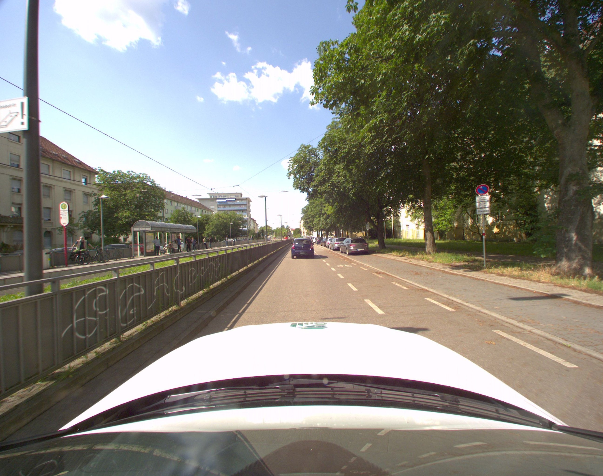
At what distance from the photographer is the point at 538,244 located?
7359 millimetres

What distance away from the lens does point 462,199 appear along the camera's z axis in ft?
58.7

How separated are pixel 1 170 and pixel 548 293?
52.7 meters

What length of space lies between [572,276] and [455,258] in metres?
5.08

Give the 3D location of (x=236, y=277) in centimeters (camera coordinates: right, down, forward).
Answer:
(-232, 134, 751)

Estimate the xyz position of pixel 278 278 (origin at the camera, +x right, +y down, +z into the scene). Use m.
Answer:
(-1.05, 1.57, 8.60)

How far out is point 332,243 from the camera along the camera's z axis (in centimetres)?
2446

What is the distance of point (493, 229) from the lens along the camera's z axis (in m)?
30.7

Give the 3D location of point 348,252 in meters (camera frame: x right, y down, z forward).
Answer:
(3.58, 1.31, 18.70)

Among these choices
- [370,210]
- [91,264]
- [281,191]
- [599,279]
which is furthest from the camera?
[281,191]

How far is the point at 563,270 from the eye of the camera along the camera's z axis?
6673mm

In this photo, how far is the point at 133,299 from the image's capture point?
3.16 meters

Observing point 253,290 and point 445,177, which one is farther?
point 445,177

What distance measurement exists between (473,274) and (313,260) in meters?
9.20

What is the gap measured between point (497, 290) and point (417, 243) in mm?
22502

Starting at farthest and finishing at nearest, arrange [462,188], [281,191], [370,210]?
[281,191] > [370,210] > [462,188]

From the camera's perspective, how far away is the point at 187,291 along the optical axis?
4.68m

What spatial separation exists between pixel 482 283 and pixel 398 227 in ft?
178

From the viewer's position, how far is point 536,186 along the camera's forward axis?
39.6 feet

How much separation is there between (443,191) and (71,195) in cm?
5683

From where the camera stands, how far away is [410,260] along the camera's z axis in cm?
1233

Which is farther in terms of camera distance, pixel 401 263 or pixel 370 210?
pixel 370 210
